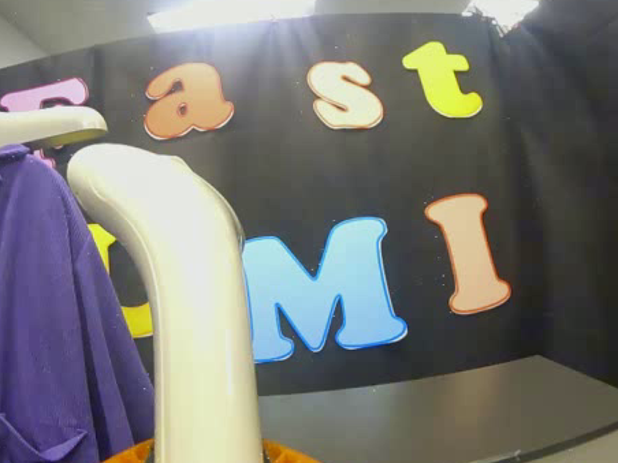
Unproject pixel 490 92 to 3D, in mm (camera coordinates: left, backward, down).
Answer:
(-519, -1121, -434)

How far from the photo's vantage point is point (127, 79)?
3.385 feet

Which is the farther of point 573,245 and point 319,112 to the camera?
point 319,112

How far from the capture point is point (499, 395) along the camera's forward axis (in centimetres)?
51.9

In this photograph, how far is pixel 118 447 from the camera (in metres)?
0.388

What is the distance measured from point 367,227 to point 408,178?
0.567ft

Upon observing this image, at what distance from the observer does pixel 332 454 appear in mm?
419

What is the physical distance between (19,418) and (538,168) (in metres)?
1.175

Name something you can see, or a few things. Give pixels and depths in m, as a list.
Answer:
- purple jacket [2, 354]: 0.368 m
- garment steamer [193, 342]: 0.121 m
- dark-topped cabinet [466, 421]: 0.457 m

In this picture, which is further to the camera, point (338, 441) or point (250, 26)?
point (250, 26)

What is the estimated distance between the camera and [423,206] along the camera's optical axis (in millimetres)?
1012

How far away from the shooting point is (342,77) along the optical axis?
1.097 m

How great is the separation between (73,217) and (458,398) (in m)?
0.549

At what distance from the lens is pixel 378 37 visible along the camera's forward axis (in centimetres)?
114.5

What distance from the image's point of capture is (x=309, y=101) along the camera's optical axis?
3.506ft

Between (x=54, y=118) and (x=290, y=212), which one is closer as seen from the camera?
(x=54, y=118)

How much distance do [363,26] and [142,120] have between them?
27.07 inches

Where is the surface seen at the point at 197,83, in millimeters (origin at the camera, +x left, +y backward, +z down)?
(266, -1059, -434)
